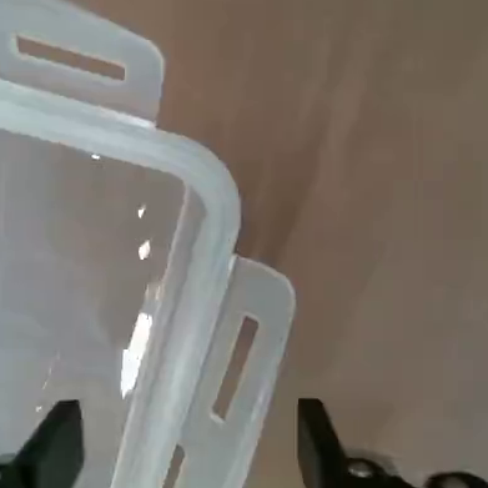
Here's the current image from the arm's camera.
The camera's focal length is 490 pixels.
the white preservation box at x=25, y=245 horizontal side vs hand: Left
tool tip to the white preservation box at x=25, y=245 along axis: 11.3 centimetres
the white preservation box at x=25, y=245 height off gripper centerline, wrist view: 4.0 centimetres up
